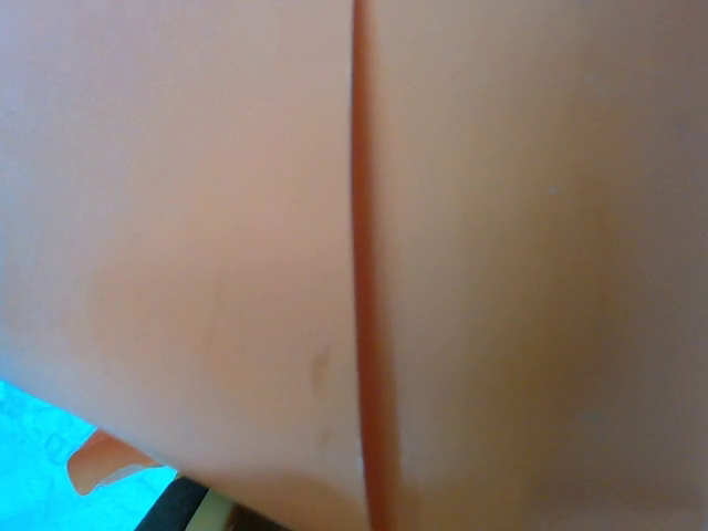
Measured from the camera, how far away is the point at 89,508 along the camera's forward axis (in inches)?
9.94

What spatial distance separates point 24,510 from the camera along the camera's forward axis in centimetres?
32.0

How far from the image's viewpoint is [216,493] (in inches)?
2.30

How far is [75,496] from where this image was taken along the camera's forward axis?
0.26 metres

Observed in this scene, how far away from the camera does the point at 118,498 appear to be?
0.749 ft

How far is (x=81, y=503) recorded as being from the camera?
0.26 m
